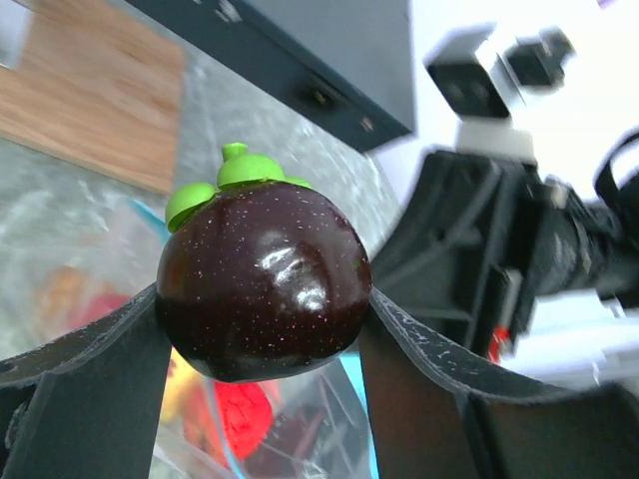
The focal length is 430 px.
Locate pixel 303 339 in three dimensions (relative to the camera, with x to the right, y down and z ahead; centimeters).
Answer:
(-0.4, 2.5, 10.9)

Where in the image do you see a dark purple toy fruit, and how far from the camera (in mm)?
(264, 281), 106 mm

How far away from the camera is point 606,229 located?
238mm

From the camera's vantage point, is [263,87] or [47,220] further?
[47,220]

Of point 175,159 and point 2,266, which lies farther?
point 175,159

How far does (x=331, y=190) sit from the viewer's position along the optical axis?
0.724 meters

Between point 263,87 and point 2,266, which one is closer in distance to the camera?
point 263,87

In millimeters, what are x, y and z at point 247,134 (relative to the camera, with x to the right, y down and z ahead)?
(-105, -151, 613)

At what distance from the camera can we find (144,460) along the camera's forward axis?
0.108 metres

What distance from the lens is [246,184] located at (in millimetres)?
122

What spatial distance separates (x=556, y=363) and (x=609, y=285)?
712mm

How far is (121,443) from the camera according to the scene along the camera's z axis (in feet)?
0.304

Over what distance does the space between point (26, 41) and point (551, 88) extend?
453 mm

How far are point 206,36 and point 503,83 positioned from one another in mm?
143

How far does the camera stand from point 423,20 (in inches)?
30.39

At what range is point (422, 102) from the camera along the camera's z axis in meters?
0.817

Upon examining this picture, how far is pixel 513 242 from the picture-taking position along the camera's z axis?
0.700 ft

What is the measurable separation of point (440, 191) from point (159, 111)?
1.273 feet
